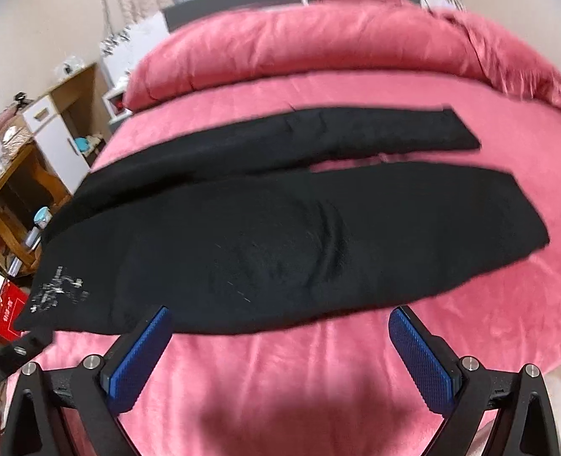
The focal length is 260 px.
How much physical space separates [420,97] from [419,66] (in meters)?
0.223

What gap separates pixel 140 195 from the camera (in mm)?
343

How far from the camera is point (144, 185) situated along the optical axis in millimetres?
339

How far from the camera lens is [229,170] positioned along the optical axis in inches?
13.01

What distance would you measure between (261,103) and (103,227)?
38.4 cm

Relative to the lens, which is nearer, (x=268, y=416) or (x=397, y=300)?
(x=268, y=416)

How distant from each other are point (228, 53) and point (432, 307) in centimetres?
68.3

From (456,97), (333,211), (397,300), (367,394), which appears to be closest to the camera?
(367,394)

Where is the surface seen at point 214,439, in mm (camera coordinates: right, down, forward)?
(-53, 171, 153)

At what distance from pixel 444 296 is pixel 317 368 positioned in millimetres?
133

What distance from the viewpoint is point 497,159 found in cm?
30.0

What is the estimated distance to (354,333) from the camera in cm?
19.8

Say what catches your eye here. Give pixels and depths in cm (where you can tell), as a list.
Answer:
- red carton (9, 310)
- rolled pink duvet (324, 46): 53.3 cm
- bed (366, 357): 18.3 cm

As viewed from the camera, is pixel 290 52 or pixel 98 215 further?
pixel 290 52

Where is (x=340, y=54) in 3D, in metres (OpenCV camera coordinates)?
(0.155, -0.448, 0.547)

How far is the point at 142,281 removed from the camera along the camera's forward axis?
256 millimetres

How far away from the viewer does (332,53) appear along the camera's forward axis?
54.5 centimetres

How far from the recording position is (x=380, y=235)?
0.801 feet
